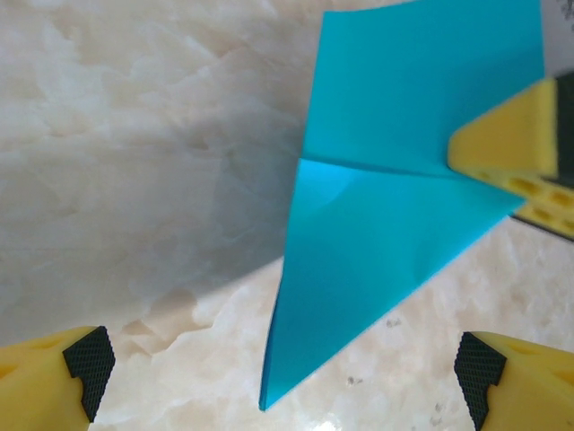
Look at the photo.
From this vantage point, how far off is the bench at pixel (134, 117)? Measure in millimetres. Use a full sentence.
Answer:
Measured from the camera, the bench at pixel (134, 117) is 213 millimetres away.
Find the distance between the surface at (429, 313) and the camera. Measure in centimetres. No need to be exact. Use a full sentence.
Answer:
From the lens, the surface at (429, 313) is about 28 centimetres away.
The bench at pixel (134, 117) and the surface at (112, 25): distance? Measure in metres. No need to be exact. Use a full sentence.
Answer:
A straight line from the bench at pixel (134, 117) to the surface at (112, 25) would be 0.07 metres long.
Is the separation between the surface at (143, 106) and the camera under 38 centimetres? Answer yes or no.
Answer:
yes
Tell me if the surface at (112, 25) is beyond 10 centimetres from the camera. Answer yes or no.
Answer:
yes
